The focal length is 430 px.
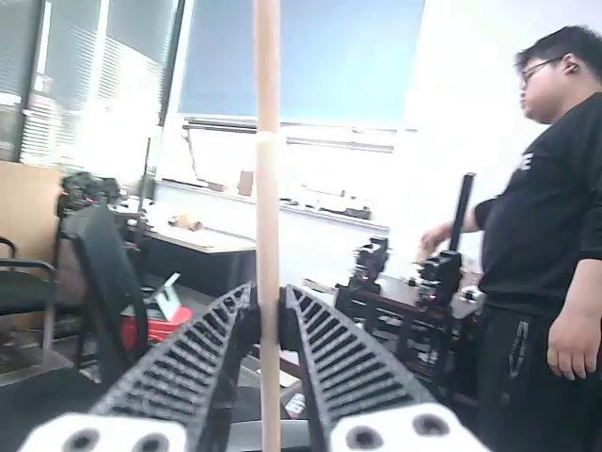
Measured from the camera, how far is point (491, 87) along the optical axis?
6.959 ft

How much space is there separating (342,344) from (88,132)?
2950 mm

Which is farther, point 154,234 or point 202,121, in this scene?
point 202,121

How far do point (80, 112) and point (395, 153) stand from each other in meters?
1.91

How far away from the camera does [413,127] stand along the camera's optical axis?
2300 millimetres

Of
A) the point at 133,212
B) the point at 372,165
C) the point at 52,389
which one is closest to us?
the point at 52,389

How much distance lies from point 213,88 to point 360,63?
3.449ft

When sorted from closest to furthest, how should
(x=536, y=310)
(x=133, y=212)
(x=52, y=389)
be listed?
(x=52, y=389)
(x=536, y=310)
(x=133, y=212)

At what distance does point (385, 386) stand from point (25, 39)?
9.507ft

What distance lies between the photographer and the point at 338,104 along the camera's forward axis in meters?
2.52

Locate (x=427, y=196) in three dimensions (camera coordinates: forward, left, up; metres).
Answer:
(2.280, -0.705, 0.126)

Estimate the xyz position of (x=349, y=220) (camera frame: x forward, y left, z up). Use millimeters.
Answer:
(2552, -324, -5)

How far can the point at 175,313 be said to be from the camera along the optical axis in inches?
68.22

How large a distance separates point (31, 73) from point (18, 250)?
107.0 cm

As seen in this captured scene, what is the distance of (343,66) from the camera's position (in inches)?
98.34

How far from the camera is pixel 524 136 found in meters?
2.05

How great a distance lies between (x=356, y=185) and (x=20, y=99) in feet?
6.39

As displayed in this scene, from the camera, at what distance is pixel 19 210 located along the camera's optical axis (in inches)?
76.49

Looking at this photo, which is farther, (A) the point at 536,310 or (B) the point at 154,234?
(B) the point at 154,234

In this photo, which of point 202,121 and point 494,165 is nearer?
point 494,165

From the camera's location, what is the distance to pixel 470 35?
2163 mm

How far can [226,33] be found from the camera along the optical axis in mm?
2901

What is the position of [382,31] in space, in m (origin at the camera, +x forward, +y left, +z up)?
(2.388, -0.485, 1.048)
